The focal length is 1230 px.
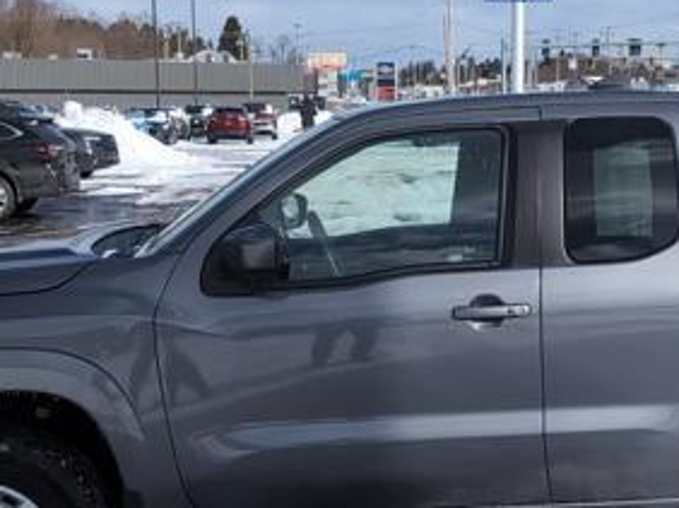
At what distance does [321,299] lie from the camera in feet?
12.9

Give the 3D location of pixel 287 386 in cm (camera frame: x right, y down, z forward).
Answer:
(-16, 42, 391)

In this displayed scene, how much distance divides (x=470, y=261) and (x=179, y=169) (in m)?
30.6

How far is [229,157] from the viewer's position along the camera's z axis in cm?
4061

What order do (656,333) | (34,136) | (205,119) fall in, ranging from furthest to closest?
(205,119)
(34,136)
(656,333)

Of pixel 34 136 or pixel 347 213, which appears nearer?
pixel 347 213

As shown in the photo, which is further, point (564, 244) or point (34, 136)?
point (34, 136)

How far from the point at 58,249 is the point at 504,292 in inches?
65.1

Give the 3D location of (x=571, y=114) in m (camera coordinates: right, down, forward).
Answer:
(0.78, -0.47, 4.12)

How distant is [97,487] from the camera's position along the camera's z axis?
3.99 m

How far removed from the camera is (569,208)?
3996mm

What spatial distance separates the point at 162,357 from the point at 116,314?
20cm

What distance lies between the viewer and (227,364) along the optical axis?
3911 millimetres

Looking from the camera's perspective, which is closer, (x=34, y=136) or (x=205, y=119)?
(x=34, y=136)

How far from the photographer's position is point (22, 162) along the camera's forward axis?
1955 cm

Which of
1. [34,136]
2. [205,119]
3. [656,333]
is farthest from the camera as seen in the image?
[205,119]

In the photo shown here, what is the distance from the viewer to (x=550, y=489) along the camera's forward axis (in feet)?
13.0

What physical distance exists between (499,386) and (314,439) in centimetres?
62

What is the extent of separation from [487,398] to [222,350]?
33.8 inches

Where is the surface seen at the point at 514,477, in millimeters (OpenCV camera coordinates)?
(571, 732, 3947)

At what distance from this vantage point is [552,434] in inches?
154

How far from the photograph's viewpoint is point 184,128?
55556mm

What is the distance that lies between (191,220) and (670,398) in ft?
5.53
